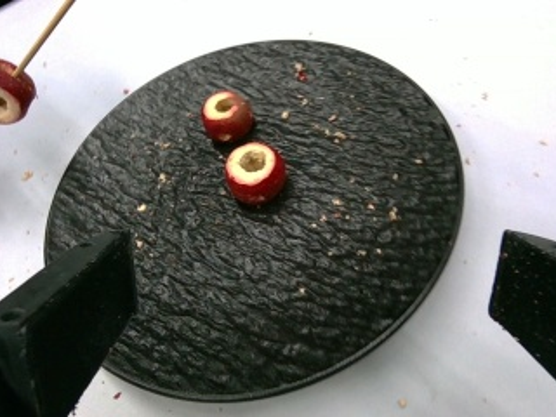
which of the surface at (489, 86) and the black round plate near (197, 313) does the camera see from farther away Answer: That would be the surface at (489, 86).
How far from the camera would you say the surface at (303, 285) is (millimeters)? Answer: Roughly 164 millimeters from the viewpoint.
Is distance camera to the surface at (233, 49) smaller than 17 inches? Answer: Yes
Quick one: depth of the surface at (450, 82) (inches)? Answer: The camera is 8.8 inches from the surface at (450, 82).
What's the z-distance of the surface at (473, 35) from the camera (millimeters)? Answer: Roughly 242 millimeters.
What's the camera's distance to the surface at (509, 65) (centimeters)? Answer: Roughly 22.3 centimeters from the viewpoint.
